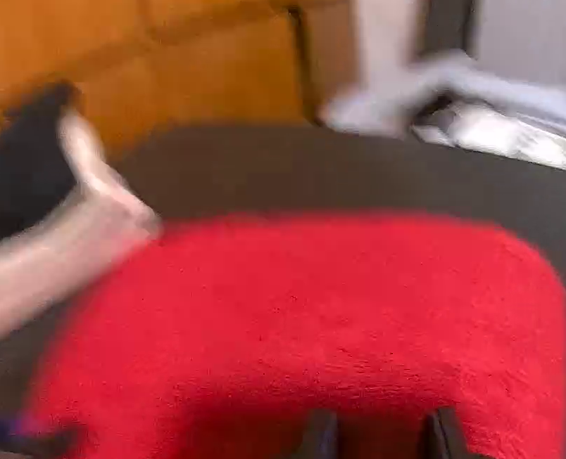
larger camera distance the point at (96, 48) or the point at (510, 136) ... point at (96, 48)
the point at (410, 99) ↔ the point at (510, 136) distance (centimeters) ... 20
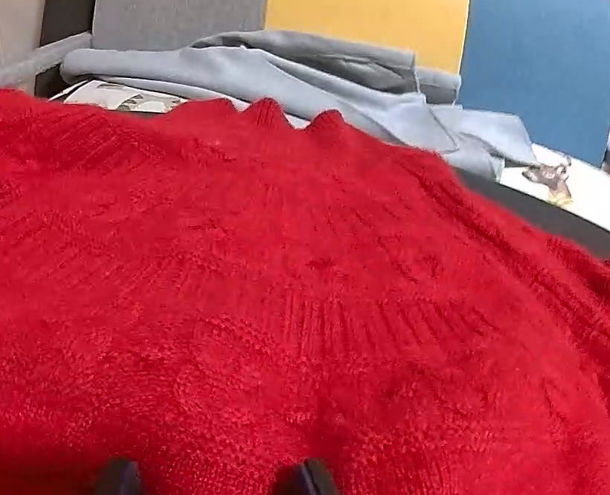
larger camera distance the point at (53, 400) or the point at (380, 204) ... point at (380, 204)
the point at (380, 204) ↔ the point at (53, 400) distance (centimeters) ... 20
